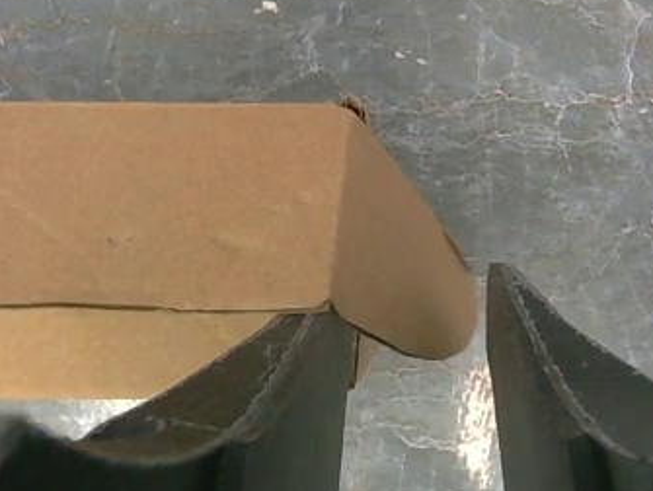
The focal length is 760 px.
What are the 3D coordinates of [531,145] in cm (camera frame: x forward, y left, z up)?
(33.4, -9.2, 4.5)

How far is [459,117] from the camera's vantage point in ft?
1.111

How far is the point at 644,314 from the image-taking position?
0.325 meters

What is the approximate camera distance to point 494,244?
0.333 meters

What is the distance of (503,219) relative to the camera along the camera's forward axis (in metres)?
0.334

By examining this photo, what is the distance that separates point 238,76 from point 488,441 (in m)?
0.196

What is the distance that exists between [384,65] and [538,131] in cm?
7.7

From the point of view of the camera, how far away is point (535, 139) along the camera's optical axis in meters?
0.334

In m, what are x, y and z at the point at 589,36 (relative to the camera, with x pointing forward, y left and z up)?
(0.334, -0.121, 0.097)

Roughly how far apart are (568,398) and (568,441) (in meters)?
0.014

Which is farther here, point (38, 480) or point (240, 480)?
point (240, 480)

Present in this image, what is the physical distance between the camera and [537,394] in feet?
0.276

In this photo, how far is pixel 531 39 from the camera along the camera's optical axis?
1.106 ft

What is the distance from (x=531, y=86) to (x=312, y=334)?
257mm

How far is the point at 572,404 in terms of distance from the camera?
0.080 metres

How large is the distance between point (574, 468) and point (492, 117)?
0.290 m

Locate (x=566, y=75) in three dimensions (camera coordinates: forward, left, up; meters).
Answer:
(0.335, -0.110, 0.078)

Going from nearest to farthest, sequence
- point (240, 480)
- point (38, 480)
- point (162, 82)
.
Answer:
point (38, 480), point (240, 480), point (162, 82)

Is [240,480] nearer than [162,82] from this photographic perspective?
Yes

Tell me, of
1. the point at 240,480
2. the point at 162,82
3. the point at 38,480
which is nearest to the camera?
the point at 38,480

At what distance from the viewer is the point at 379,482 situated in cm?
33.3
